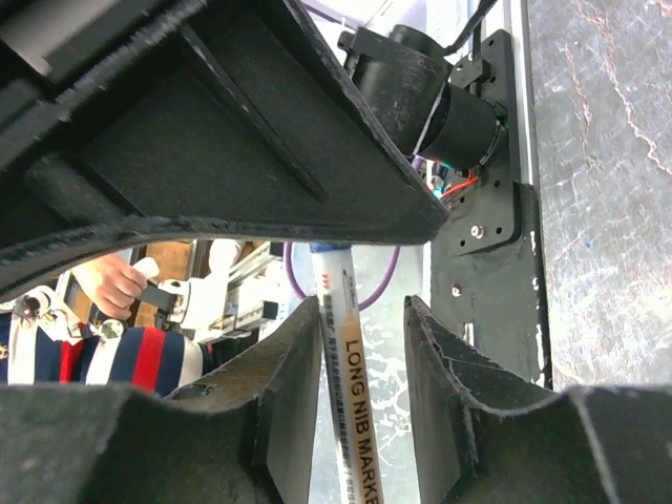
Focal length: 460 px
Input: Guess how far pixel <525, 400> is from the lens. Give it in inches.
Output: ~2.6 in.
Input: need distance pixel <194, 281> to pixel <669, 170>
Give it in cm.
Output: ~89.8 cm.
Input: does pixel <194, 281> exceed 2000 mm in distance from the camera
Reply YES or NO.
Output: NO.
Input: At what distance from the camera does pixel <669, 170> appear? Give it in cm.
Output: ~24.7 cm.
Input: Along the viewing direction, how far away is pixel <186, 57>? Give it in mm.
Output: ~101 mm.
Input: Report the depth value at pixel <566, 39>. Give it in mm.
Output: ~334 mm.
